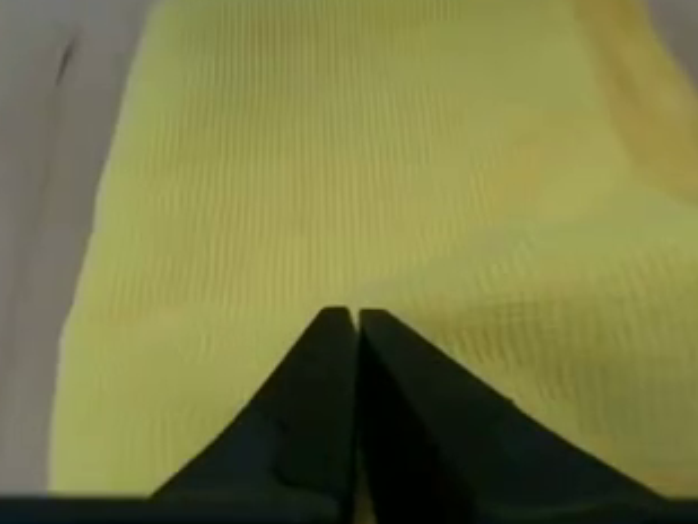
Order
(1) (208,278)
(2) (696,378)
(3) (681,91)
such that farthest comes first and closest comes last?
(3) (681,91), (1) (208,278), (2) (696,378)

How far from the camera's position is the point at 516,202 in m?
0.16

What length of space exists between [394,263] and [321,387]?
7.8 centimetres

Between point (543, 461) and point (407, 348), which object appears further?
point (407, 348)

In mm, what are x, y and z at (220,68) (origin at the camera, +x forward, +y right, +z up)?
(206, -37, 55)

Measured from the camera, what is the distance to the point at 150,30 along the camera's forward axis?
224 millimetres

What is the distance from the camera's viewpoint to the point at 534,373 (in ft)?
0.41

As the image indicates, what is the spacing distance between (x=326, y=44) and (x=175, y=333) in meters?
0.10

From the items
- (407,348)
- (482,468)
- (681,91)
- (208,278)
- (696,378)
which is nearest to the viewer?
(482,468)

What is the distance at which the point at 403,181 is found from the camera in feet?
0.56

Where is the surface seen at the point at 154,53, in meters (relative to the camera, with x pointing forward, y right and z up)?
(0.216, -0.059, 0.063)

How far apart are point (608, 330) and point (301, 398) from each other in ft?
0.22

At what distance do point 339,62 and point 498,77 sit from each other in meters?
0.04

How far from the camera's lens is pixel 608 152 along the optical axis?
0.17 m

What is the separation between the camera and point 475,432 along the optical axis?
7.1cm

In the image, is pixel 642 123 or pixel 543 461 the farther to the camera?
pixel 642 123

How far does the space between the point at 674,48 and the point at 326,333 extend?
16.5 centimetres

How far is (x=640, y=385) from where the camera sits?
0.12 metres

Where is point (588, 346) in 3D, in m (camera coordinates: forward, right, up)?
(0.124, 0.039, -0.014)

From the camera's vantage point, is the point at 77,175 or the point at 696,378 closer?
the point at 696,378

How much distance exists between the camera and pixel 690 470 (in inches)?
4.69

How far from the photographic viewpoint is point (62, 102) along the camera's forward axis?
0.23 m
